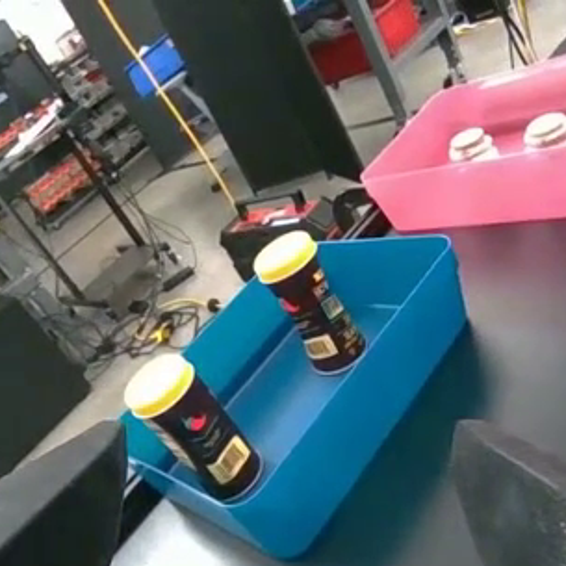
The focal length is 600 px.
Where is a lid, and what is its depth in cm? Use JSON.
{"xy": [288, 253], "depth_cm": 44.5}
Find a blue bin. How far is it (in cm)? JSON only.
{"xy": [316, 420], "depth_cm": 35.4}
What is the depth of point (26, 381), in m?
2.69
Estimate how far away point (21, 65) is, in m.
3.02
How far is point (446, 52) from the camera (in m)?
3.26
